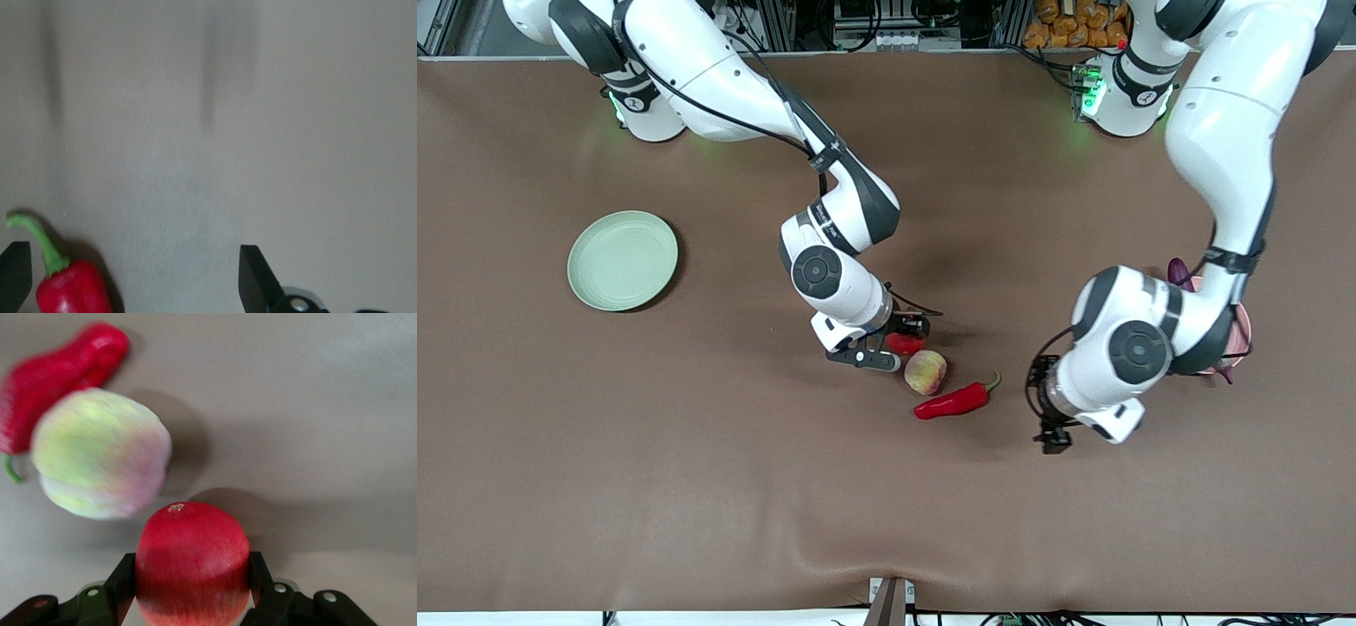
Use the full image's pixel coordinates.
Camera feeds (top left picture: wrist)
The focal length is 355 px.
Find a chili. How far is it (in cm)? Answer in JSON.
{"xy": [78, 311], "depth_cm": 22.7}
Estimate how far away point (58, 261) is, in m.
0.237
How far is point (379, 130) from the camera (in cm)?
22.7
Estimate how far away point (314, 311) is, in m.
0.101
